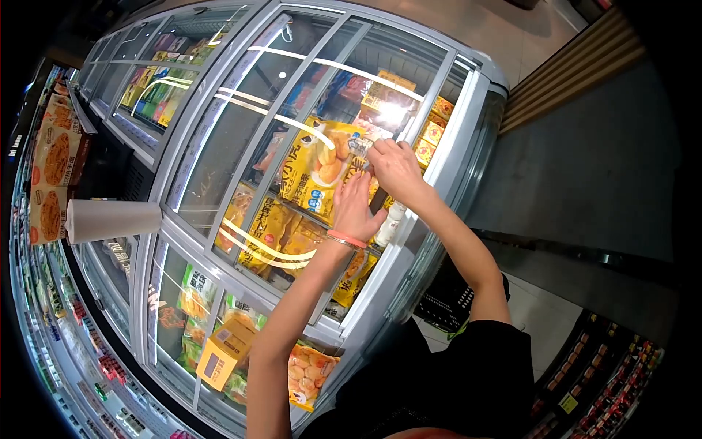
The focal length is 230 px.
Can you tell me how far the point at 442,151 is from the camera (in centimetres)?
43.8

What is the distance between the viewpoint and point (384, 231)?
0.75 metres

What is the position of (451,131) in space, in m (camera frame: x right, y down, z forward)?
(0.233, -0.197, 0.436)

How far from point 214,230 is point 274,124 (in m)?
0.53

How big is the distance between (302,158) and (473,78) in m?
0.58

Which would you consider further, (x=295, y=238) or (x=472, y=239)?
(x=295, y=238)

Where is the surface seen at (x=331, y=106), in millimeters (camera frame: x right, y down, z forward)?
(-64, -479, 871)

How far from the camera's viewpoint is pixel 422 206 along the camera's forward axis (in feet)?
1.11

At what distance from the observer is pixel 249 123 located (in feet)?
2.28

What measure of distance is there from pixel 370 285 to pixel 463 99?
1.595 ft

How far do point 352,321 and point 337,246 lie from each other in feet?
0.73

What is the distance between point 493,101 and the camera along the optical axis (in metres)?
0.56

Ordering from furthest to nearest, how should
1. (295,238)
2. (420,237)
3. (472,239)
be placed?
1. (295,238)
2. (420,237)
3. (472,239)

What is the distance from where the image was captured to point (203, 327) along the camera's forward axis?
0.70m

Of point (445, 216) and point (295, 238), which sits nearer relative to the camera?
point (445, 216)

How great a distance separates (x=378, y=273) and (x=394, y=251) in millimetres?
58

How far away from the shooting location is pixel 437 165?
1.429ft

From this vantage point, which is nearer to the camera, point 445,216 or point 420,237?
point 445,216

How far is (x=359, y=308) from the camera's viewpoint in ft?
1.54

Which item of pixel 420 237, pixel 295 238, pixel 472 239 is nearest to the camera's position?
pixel 472 239

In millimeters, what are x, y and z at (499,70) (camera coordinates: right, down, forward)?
(434, -426, 423)

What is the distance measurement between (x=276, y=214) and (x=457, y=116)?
25.51 inches

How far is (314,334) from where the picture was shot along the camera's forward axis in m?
0.45
